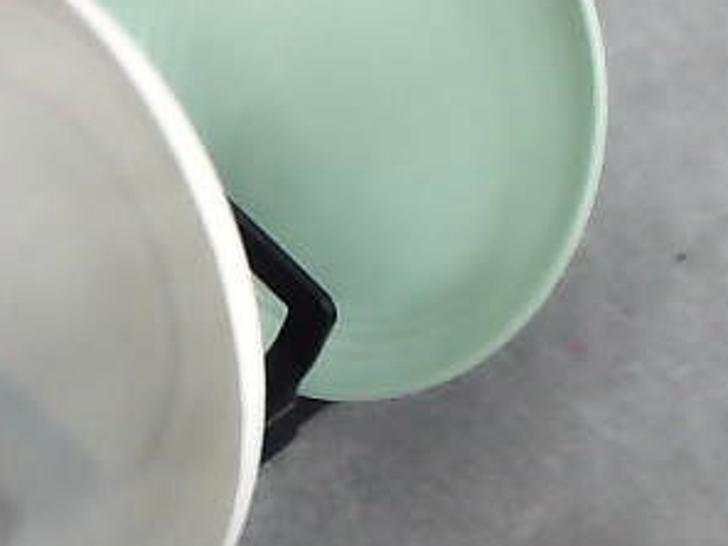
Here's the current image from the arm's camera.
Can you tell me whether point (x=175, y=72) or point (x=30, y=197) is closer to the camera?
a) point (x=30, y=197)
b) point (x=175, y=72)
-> a
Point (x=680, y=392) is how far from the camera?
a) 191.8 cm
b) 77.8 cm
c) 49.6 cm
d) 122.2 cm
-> c
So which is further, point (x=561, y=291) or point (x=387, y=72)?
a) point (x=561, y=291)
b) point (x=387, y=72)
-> a
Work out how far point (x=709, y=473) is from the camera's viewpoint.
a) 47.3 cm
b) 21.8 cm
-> a
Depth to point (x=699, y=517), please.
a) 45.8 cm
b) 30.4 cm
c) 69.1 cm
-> a
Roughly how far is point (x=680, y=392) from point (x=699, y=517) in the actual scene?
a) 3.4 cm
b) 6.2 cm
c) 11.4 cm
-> b
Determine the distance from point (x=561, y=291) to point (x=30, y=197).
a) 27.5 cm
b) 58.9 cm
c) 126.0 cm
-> a
